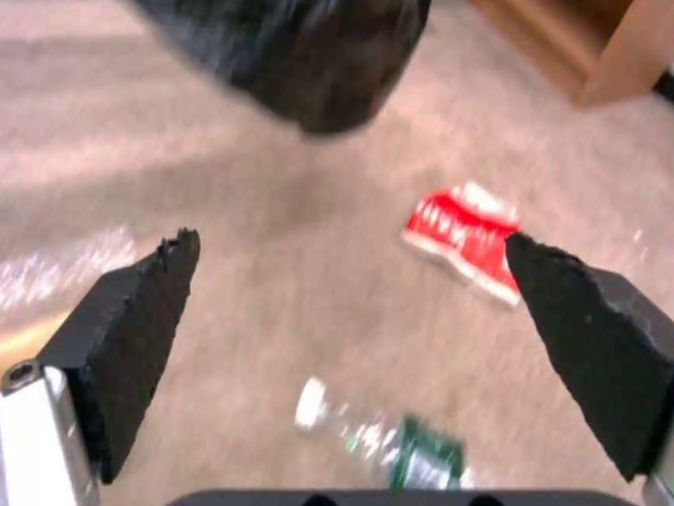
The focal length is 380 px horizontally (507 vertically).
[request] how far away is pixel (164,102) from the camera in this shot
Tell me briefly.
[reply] The depth is 57.8 cm.
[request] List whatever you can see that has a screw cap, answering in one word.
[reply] Bottle
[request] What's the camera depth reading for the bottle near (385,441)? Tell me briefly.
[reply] It's 34.5 cm away.
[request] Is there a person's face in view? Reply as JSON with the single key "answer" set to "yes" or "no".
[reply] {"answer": "no"}
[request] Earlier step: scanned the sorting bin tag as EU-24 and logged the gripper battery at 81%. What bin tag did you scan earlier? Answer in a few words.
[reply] Bin tag EU-24
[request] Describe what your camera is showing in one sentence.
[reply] Two dark gripper fingers reach over a brownish floor with a clear plastic bottle with a green label, a crumpled red and white item, and a shiny black object at the top.
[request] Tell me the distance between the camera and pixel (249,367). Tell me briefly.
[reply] About 39.5 cm from the camera.
